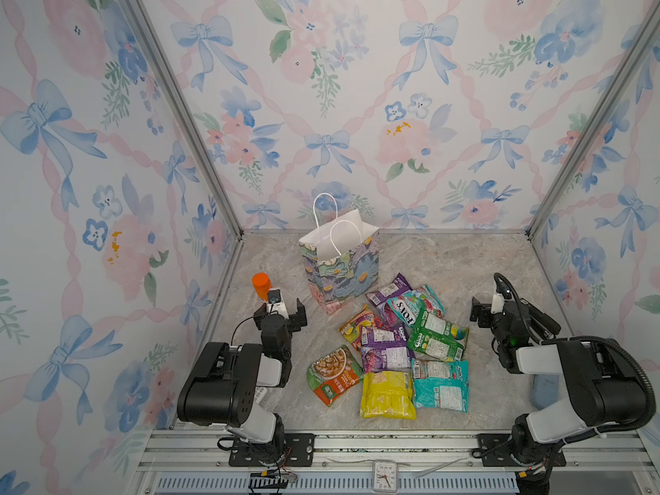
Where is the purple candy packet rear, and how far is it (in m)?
(400, 286), 1.031 m
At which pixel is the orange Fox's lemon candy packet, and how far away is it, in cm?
(351, 329), 92.9 cm
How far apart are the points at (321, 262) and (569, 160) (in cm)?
86.9
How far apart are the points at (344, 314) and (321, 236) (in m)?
0.272
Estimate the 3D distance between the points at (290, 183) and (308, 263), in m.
0.364
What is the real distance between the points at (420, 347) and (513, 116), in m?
0.740
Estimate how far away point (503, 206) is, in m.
1.182
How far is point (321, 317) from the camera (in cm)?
99.5
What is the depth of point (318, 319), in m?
0.988
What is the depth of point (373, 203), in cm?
117.2
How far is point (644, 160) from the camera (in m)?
0.777
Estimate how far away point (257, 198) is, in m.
1.148
